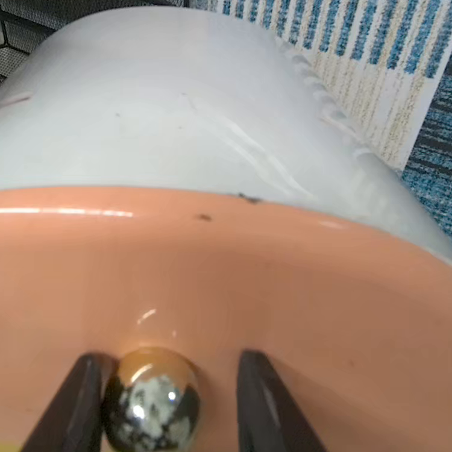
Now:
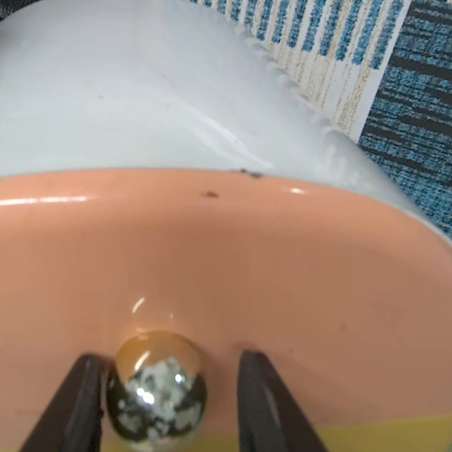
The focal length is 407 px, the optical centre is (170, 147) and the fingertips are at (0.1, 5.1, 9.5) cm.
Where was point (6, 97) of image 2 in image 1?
[37, 111]
